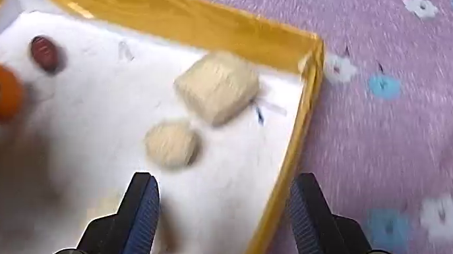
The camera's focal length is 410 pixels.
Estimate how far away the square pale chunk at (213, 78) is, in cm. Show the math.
Real size ≈ 3.3 cm
Edges: (198, 60), (240, 111)
Size in pixels = √((240 - 198)² + (111 - 60)²) = 66 px
Distance from the camera = focal length × real size / size in pixels = 410 × 3.3 / 66 = 20.5 cm
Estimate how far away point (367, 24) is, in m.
0.25
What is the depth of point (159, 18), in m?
0.23
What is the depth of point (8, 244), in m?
0.17
